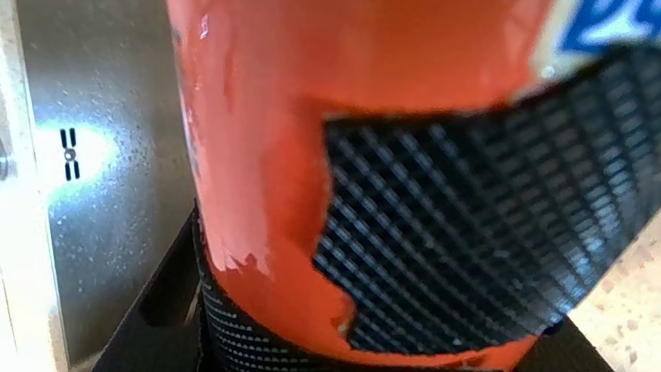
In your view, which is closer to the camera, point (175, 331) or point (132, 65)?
point (175, 331)

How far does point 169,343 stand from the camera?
0.08 metres

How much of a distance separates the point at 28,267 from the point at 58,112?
0.512 feet

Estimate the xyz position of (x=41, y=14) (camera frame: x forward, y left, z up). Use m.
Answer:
(0.367, 0.233, 0.139)

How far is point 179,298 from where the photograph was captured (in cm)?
8.9

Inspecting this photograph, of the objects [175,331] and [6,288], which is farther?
[6,288]

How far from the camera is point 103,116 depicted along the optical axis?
0.43 m

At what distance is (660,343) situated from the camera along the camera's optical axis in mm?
158

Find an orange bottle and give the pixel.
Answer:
(260, 89)

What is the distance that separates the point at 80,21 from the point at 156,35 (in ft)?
0.24

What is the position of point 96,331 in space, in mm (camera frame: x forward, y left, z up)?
(482, 252, -158)

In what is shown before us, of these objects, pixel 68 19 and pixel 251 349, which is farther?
pixel 68 19

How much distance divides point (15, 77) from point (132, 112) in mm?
108

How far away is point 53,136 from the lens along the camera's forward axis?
1.311 feet

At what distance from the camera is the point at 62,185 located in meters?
0.42

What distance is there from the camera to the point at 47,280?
1.401 feet

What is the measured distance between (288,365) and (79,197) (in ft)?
1.42

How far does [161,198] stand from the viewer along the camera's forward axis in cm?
50.4
